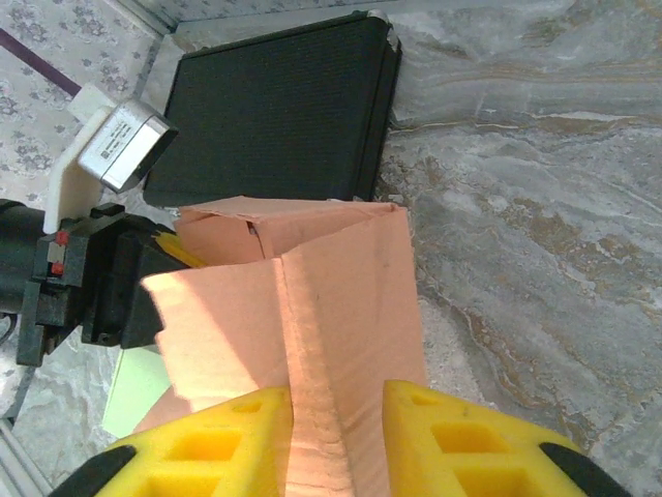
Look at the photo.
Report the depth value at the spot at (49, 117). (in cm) about 62.3 cm
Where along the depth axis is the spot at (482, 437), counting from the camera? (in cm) about 7.0 cm
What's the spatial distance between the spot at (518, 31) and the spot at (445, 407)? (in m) about 0.399 m
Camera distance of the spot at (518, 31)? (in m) about 0.367 m
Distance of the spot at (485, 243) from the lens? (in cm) about 33.9 cm
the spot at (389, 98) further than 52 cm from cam no
